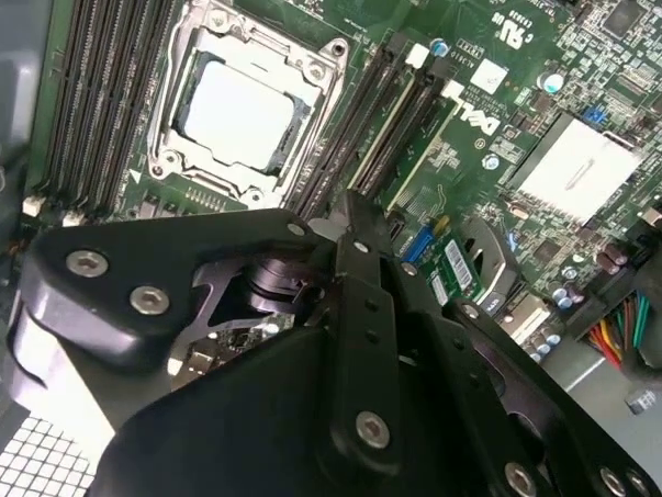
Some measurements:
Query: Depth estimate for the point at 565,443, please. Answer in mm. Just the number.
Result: 89
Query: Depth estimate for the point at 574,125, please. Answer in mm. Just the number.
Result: 197
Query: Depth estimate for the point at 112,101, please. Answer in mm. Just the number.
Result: 202
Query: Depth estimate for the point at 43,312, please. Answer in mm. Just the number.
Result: 68
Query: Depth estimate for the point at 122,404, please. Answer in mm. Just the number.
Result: 66
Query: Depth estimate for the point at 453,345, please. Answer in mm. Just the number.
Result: 97
